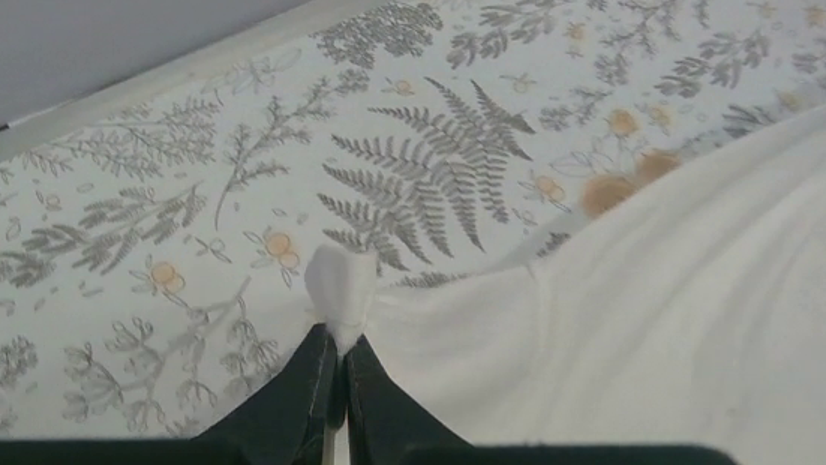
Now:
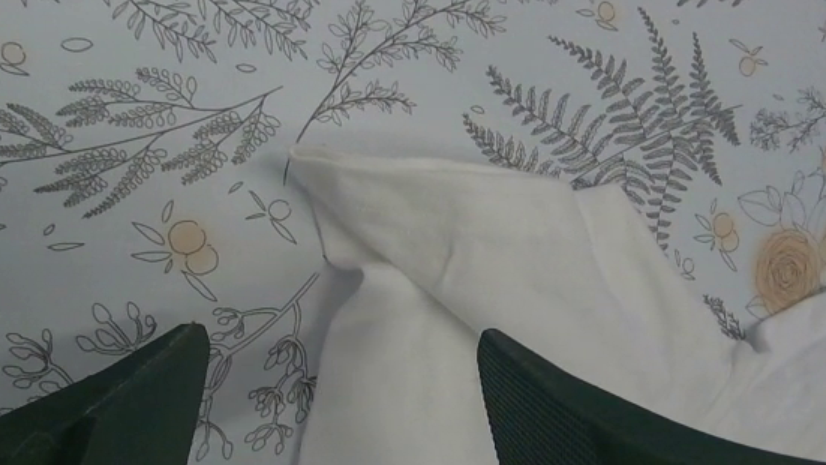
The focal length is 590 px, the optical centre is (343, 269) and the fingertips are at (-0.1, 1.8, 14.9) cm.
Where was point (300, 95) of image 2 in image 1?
[216, 180]
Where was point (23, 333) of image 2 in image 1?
[73, 347]
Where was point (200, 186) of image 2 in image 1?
[165, 243]
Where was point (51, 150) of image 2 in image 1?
[78, 243]
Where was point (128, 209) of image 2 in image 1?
[125, 264]
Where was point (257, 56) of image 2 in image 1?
[185, 167]
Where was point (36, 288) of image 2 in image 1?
[78, 319]
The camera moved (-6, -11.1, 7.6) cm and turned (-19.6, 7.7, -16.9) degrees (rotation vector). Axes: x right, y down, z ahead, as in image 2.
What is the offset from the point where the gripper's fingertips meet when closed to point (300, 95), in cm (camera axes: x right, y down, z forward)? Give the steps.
Same point in image 1: (216, 180)
Lens distortion: small
Corrected for the turn = (216, 180) rotated by (19.6, -7.7, 16.9) degrees = (178, -107)
Disparity in y = -107 - 95 = -202 px
Pixels from centre = -107 - 269 = -376 px
Depth = (focal length · move down - pixels from centre · move ahead) / disparity = (590 · (-11.1) - (-376) · 7.6) / (-202) = (-6549 - (-2857.6)) / (-202) = -3691.4 / (-202) = 18.3 cm
Right of the camera = (x - centre x) · depth / focal length = (300 - 343) · 18.3 / 590 = -1.3 cm
Down from the camera = (y - centre y) · depth / focal length = (95 - 269) · 18.3 / 590 = -5.4 cm
Offset = (right, down, depth) - fingertips = (-1.3, -5.4, 18.3) - (-0.1, 1.8, 14.9) = (-1.2, -7.2, 3.4) cm
Between the fingers? no
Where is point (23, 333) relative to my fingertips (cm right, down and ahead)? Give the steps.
Same point in image 1: (73, 347)
Lens distortion: small
Corrected for the turn = (73, 347) rotated by (19.6, -7.7, 16.9) degrees = (-23, 38)
Disparity in y = 38 - 333 = -295 px
Pixels from centre = 38 - 269 = -231 px
Depth = (focal length · move down - pixels from centre · move ahead) / disparity = (590 · (-11.1) - (-231) · 7.6) / (-295) = (-6549 - (-1755.6)) / (-295) = -4793.4 / (-295) = 16.2 cm
Right of the camera = (x - centre x) · depth / focal length = (23 - 343) · 16.2 / 590 = -8.8 cm
Down from the camera = (y - centre y) · depth / focal length = (333 - 269) · 16.2 / 590 = 1.8 cm
Offset = (right, down, depth) - fingertips = (-8.8, 1.8, 16.2) - (-0.1, 1.8, 14.9) = (-8.7, 0.0, 1.3) cm
Between the fingers? no
